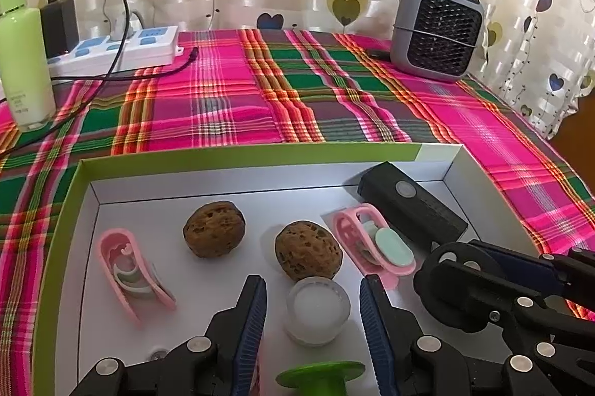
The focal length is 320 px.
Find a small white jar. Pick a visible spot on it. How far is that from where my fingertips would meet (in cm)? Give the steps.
Where the fingertips would meet: at (311, 286), depth ≈ 13.1 cm
Small white jar: at (316, 310), depth ≈ 12.3 cm
Forward = object depth - fingertip depth = 12.3 - 13.1 = -0.8 cm
Right of the fingertips ≈ 0.2 cm
Down from the fingertips ≈ 0.8 cm
Distance = √(forward² + right² + down²) = √((-0.8)² + 0.2² + 0.8²) = 1.1 cm
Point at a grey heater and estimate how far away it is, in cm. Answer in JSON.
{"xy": [438, 29], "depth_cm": 31.8}
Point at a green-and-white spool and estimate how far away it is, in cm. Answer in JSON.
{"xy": [325, 394], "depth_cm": 9.3}
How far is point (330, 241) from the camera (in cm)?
14.2
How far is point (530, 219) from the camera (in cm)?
21.6
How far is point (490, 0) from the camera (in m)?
0.426
